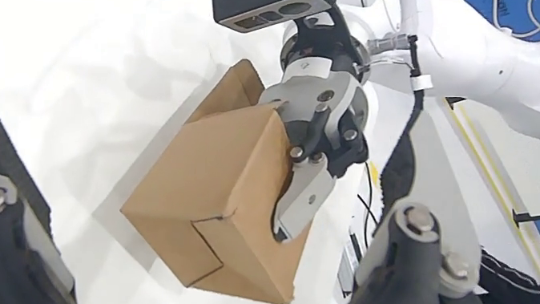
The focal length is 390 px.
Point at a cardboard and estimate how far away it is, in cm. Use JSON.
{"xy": [201, 206], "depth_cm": 19.5}
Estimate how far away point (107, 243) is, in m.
0.266
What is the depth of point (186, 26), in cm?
39.5
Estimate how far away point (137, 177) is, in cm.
30.0
